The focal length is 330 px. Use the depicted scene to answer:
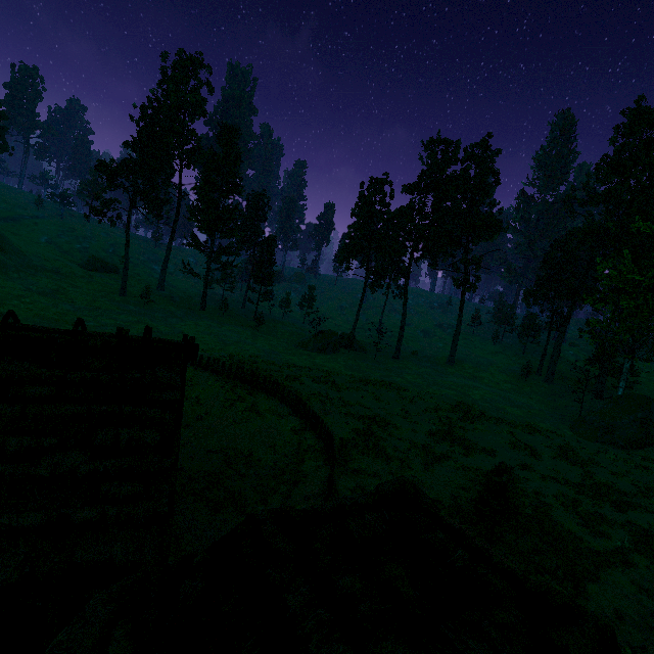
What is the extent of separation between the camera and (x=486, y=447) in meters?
25.8

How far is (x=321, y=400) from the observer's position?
1021 inches

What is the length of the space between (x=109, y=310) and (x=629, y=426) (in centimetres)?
6081

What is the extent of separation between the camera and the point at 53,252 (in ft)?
200

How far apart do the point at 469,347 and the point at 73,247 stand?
84648mm

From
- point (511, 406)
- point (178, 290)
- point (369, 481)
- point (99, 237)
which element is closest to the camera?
point (369, 481)

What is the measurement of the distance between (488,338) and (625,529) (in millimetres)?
63932

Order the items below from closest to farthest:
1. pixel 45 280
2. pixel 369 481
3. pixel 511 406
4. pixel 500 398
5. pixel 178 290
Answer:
pixel 369 481 < pixel 511 406 < pixel 500 398 < pixel 45 280 < pixel 178 290

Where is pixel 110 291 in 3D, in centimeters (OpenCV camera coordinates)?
(-3482, -568, 5269)

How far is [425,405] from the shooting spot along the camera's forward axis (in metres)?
32.7

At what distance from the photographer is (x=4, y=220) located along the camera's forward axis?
64.7 m

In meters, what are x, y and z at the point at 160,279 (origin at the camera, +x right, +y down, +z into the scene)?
(-32.45, -9.29, 63.91)

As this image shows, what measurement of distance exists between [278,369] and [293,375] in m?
1.88

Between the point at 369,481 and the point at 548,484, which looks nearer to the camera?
the point at 369,481

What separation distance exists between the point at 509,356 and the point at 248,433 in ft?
199

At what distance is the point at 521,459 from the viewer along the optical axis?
24.4 meters

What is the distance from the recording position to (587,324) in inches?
2096

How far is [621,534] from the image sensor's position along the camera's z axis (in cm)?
1631

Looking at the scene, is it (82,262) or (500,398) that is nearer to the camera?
(500,398)

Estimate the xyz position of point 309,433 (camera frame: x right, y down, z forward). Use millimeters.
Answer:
(-1172, 6996, 21422)

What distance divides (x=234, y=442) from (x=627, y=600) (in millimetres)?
19308

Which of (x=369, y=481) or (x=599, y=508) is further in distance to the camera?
(x=599, y=508)

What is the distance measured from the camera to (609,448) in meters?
29.4
